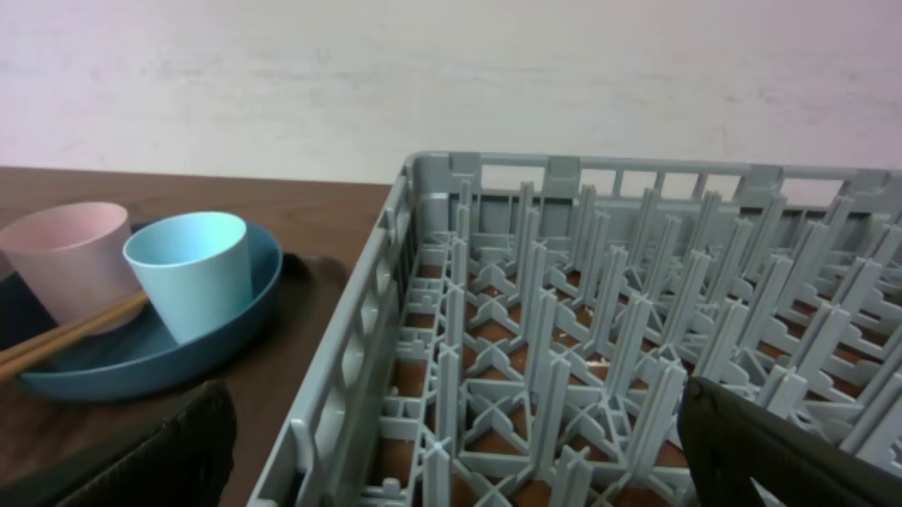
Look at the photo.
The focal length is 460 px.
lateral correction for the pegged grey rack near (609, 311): right
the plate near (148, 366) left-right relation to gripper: left
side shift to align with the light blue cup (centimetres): left by 16.9
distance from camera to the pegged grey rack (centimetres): 33.6
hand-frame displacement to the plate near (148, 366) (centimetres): left by 18.3, down by 10.8, forward by 14.9
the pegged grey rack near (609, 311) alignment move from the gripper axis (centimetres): right by 11.8, down by 10.9
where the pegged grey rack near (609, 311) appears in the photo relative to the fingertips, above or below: above
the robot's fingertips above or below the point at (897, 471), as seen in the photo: above
